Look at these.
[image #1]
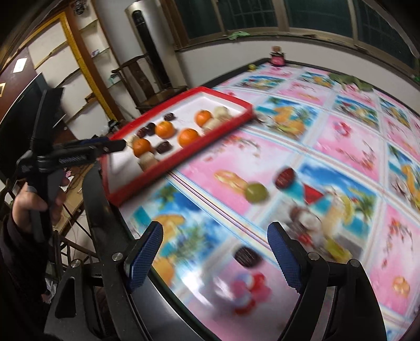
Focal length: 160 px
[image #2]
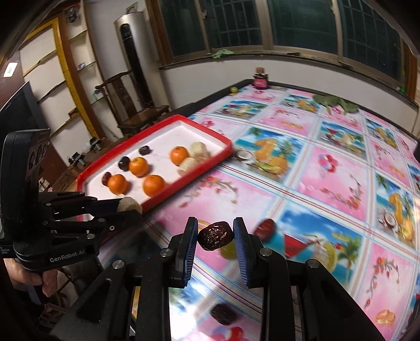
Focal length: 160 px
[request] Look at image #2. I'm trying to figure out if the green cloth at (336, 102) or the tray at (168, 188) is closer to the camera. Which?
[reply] tray
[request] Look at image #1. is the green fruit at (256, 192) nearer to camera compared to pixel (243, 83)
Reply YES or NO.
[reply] YES.
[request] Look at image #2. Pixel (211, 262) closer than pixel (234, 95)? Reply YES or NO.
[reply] YES.
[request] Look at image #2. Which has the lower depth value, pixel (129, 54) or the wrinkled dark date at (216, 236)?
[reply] wrinkled dark date at (216, 236)
